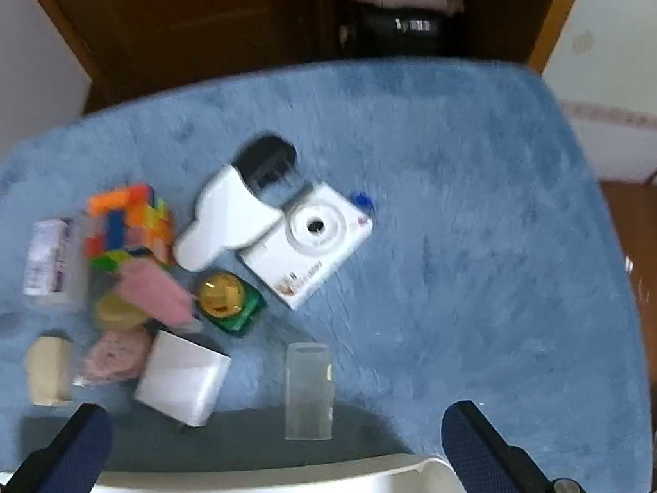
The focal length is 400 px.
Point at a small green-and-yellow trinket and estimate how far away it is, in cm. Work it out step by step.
Position in the image: (227, 300)
Endpoints: (198, 282), (254, 319)
Size in the image = √((254 - 198)² + (319 - 282)²) = 67 px
Physical size ≈ 4.8 cm
Depth = focal length · physical size / size in the image = 400 · 4.8 / 67 = 28.7 cm
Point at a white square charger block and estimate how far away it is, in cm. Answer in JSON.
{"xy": [182, 381], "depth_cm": 26.4}
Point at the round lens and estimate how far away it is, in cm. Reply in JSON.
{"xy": [314, 240], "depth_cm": 28.4}
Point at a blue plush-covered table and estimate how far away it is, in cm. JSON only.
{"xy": [465, 198], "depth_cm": 29.9}
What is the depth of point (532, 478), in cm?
6.9
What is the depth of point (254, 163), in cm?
30.9
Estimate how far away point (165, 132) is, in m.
0.36
